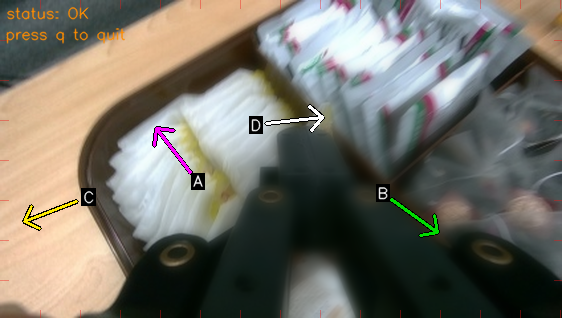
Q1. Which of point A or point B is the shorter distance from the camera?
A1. Point B

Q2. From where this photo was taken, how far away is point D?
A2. 6.8 inches

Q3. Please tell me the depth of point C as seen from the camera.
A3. 7.8 inches

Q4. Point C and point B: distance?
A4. 10.4 inches

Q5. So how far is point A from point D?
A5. 4.0 inches

